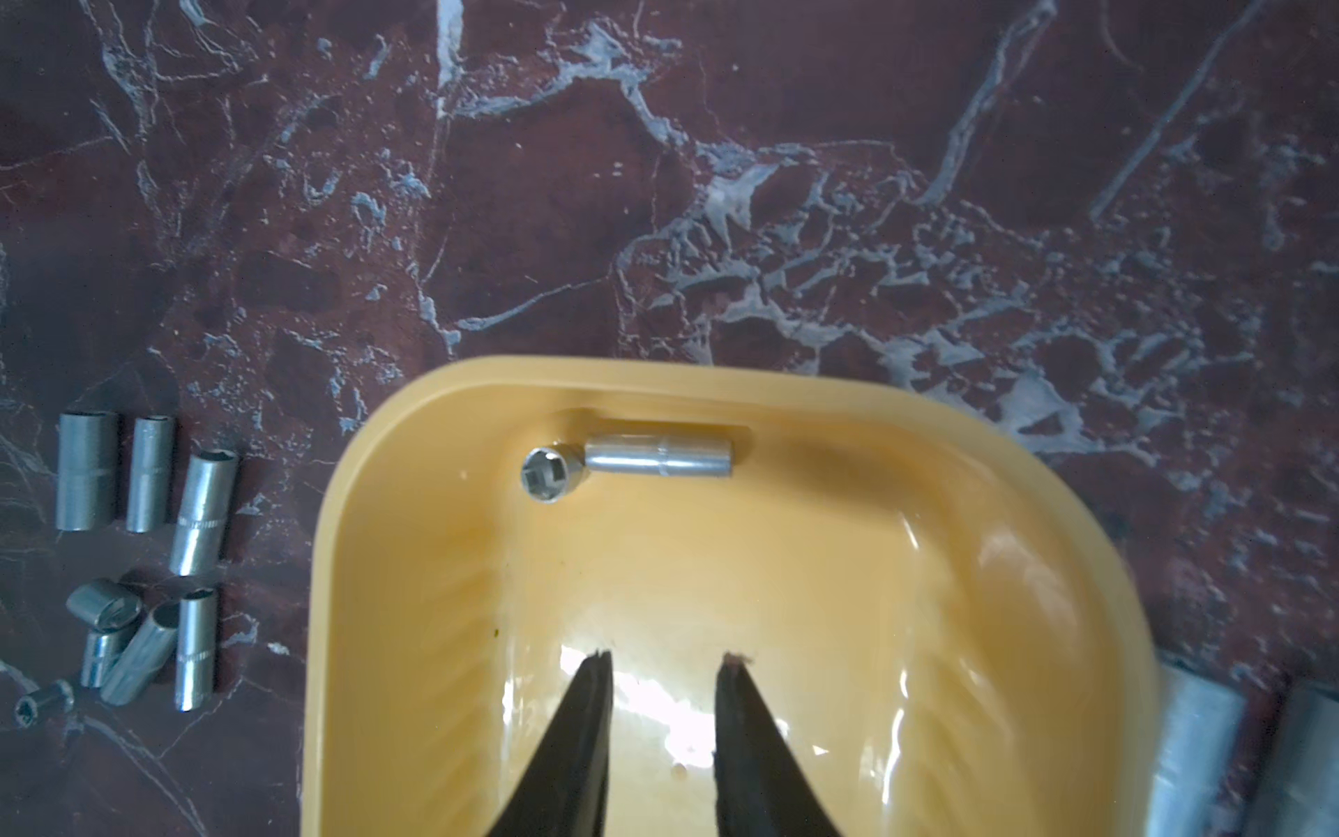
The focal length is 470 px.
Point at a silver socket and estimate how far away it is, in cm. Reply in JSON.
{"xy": [202, 518], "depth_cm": 19.0}
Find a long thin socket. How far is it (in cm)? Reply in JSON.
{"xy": [150, 455], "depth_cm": 19.9}
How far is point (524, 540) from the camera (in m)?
0.17
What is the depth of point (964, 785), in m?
0.12
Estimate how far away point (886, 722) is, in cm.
14.2
